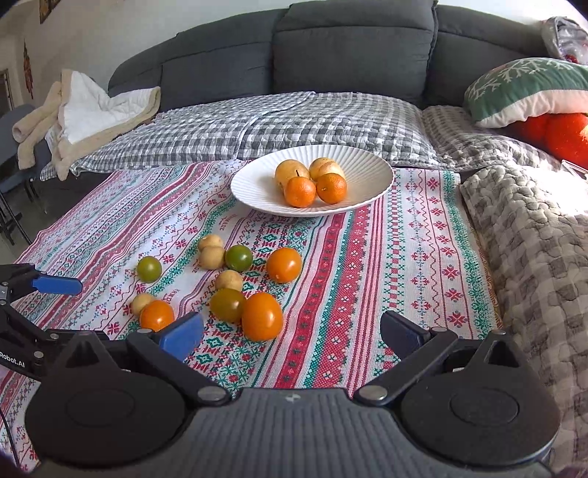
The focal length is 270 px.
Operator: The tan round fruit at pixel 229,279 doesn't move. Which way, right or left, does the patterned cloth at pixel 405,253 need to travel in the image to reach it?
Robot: left
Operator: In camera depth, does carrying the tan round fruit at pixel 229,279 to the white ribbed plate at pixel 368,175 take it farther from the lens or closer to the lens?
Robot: farther
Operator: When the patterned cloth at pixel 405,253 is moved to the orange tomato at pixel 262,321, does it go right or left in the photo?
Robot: left
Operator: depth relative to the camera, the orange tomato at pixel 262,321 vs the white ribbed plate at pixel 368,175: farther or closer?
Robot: closer
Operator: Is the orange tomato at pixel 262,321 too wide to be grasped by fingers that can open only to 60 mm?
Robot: no
